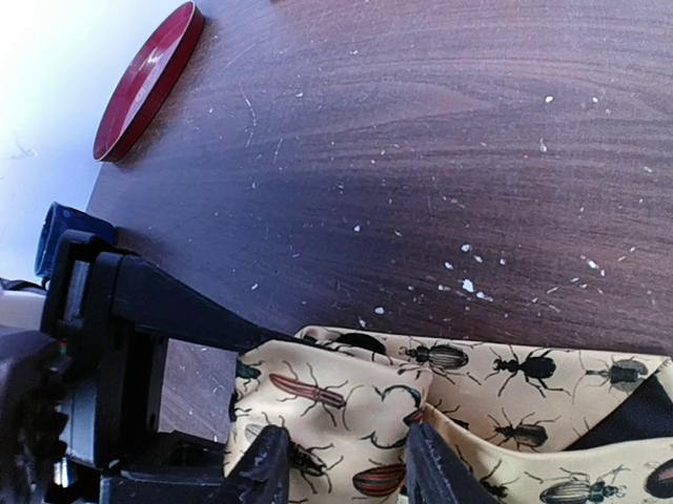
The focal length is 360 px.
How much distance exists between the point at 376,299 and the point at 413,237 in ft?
0.103

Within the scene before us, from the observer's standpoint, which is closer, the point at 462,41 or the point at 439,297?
the point at 439,297

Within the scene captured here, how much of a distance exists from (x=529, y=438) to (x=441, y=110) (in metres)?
0.148

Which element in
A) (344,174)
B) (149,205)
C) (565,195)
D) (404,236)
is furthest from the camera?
(149,205)

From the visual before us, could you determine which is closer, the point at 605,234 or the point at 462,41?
the point at 605,234

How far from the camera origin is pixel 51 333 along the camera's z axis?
0.283 feet

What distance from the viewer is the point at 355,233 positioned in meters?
0.171

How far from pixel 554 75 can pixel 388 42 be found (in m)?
0.106

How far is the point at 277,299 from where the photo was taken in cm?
18.9

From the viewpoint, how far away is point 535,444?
0.320 feet

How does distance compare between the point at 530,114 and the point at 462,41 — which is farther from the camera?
the point at 462,41

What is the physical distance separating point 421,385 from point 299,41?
0.266 metres

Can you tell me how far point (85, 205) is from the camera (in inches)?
21.81

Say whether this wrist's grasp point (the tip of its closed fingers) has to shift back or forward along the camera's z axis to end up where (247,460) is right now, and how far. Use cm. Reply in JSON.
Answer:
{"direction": "back", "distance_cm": 2.1}

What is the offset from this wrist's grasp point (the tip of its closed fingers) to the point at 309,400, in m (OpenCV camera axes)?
(-0.010, -0.012, 0.002)

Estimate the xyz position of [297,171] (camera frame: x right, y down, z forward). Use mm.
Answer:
(-26, -46, 207)

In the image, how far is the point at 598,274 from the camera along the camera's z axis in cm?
10.5

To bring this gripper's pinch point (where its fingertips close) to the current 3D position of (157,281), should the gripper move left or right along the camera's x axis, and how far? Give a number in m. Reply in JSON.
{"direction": "left", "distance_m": 0.057}

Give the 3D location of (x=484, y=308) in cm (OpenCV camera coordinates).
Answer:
(5.4, 2.2, 12.8)

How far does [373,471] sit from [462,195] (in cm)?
11.2

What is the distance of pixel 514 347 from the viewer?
113mm

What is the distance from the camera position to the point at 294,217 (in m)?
0.198

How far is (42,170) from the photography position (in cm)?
47.4

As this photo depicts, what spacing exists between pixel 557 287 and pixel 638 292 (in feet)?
0.104

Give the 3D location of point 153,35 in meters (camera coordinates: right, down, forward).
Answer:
(-0.350, -0.399, 0.517)

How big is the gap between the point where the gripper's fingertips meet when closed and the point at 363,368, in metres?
0.023

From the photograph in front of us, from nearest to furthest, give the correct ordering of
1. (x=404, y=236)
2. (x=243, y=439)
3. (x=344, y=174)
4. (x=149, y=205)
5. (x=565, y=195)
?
(x=243, y=439) → (x=565, y=195) → (x=404, y=236) → (x=344, y=174) → (x=149, y=205)
